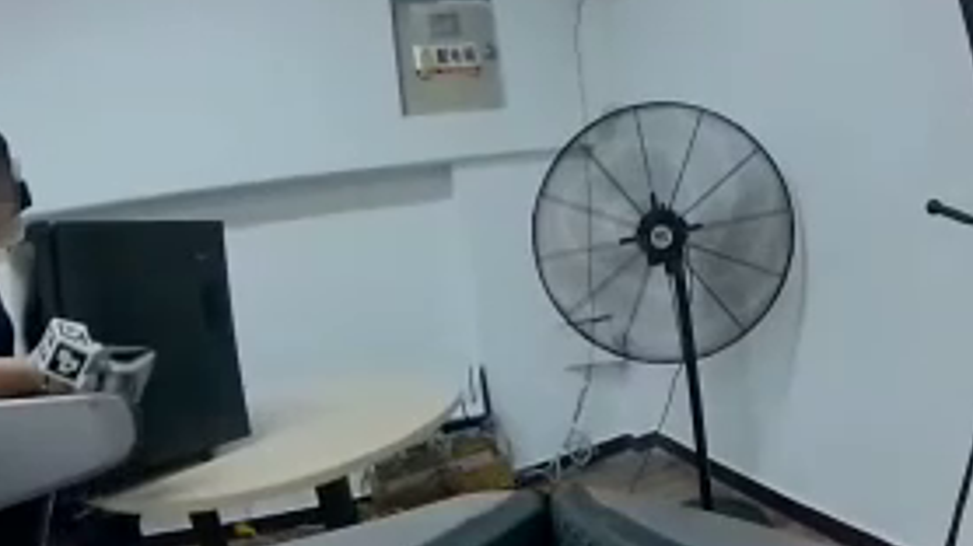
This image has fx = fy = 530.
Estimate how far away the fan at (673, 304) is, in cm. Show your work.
Real span ~ 71.1 cm
Opposite edges: (548, 288), (759, 316)
Apparent span = sqrt((759 - 548)**2 + (316 - 288)**2) = 213 px
Depth = focal length * real span / apparent span = 530 * 71.1 / 213 = 176.9 cm
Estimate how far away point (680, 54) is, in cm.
215.7
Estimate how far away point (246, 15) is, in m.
2.314
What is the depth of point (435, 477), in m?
2.199
